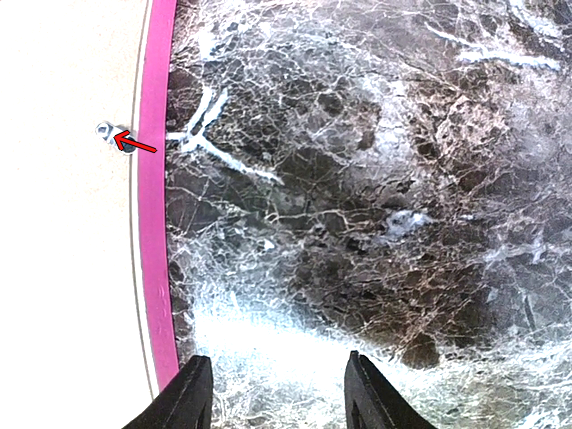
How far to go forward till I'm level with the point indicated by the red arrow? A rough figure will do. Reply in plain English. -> 67mm or so.
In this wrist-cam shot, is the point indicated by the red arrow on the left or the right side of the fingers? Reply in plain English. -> It's left for the point indicated by the red arrow.
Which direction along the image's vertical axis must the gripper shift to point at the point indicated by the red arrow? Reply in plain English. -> Up from the camera's view.
